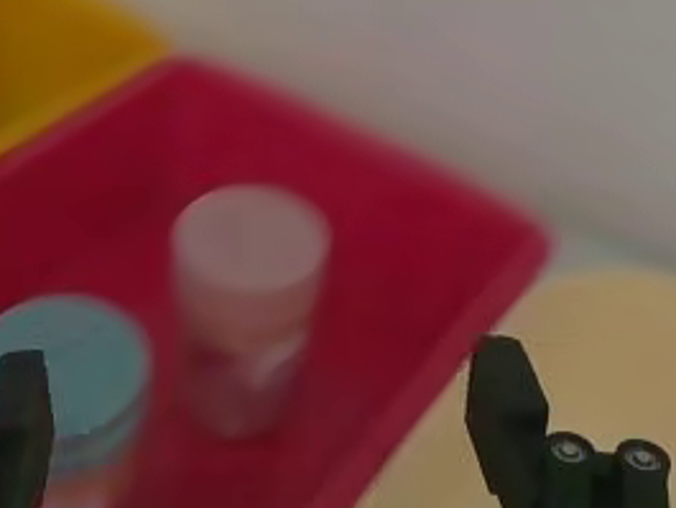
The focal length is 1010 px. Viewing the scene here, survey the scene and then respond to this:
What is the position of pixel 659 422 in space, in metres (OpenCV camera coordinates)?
(0.114, 0.060, 0.385)

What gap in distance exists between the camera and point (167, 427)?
37.8 centimetres

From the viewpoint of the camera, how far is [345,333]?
0.425 meters

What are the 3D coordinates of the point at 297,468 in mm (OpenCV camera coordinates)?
(-16, 77, 377)

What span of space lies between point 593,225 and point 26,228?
24.5 cm

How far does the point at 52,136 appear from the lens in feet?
1.292

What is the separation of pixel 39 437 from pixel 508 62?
31.5 centimetres

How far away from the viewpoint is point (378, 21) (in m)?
0.447

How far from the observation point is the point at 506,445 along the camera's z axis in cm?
16.0

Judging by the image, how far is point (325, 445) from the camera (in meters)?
0.386

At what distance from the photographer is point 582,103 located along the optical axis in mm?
423

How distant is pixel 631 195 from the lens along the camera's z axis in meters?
0.439

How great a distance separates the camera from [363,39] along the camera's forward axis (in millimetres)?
456

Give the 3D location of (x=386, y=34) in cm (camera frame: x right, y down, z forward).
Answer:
(2.1, -9.9, 44.8)

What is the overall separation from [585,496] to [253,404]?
9.07 inches
